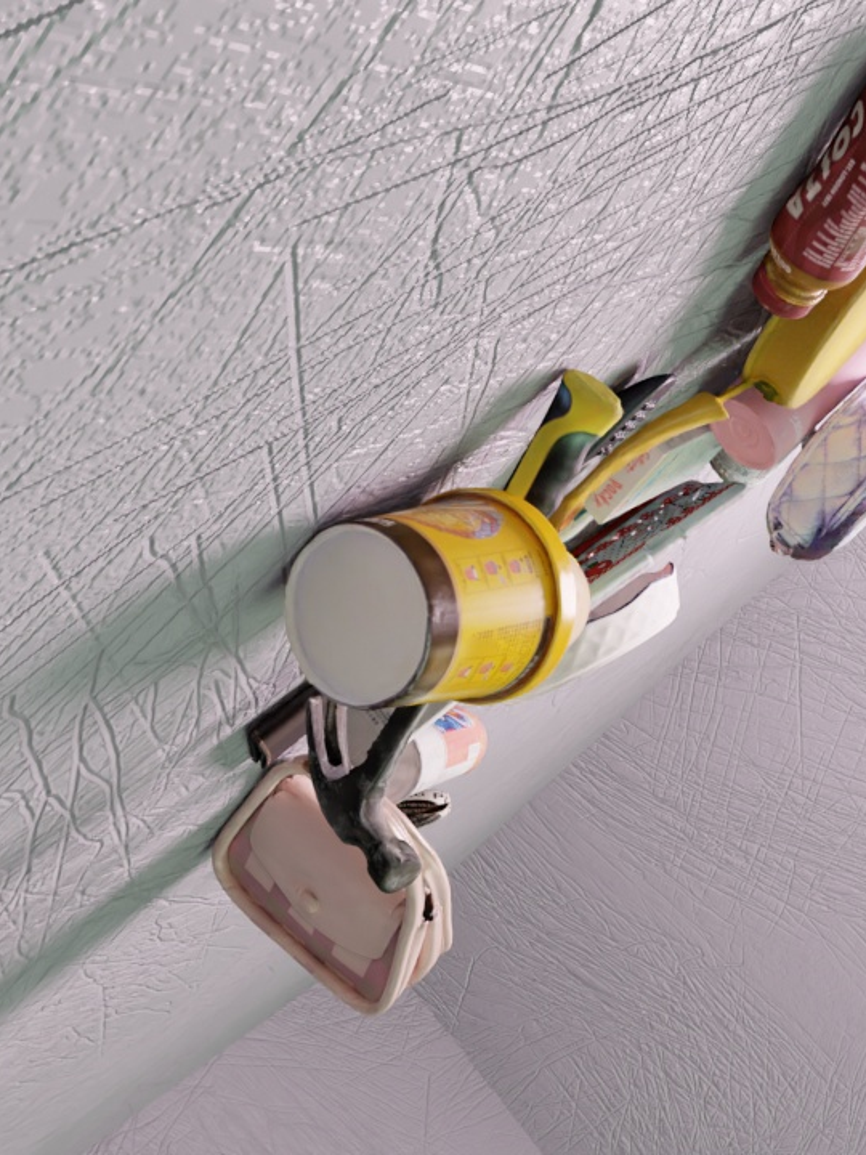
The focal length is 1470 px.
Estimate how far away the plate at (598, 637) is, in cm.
129.6
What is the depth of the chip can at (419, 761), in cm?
131.1
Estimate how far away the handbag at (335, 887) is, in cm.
112.3
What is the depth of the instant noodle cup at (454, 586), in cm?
76.2
